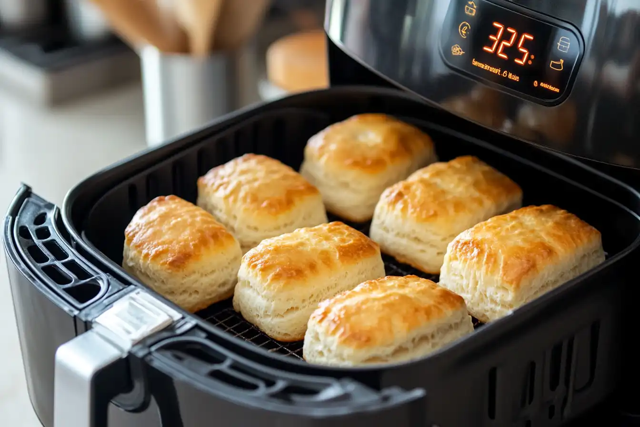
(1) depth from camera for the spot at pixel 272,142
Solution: 32.9 inches
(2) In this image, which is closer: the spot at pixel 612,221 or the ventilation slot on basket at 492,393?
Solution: the ventilation slot on basket at 492,393
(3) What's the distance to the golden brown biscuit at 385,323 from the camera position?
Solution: 25.2 inches
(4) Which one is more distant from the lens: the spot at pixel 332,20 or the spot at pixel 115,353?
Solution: the spot at pixel 332,20
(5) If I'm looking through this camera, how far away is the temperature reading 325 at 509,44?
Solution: 27.2 inches
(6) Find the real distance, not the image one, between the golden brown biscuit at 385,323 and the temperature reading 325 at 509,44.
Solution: 6.8 inches
